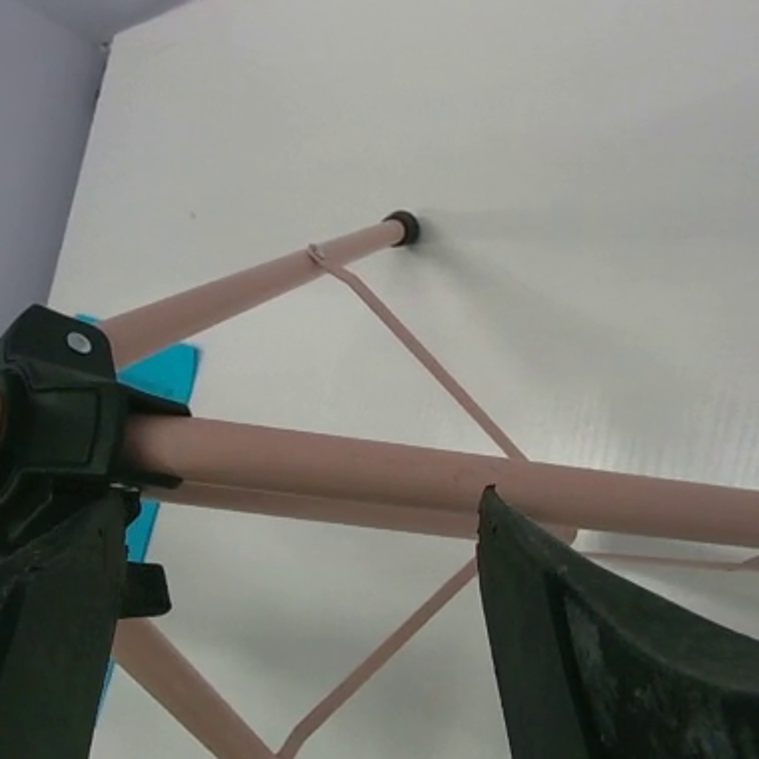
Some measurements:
[request] If motion from the collar at <58, 412>'s position to the pink tube at <488, 476>'s position continued one more equal step, would it end up to the left or right of the pink tube at <488, 476>?
a: left
b: right
[reply] b: right
[request] If something were placed exactly halfway between the collar at <58, 412> and the pink tube at <488, 476>, would it appear to the left of the collar at <58, 412>?
a: no
b: yes
[reply] a: no
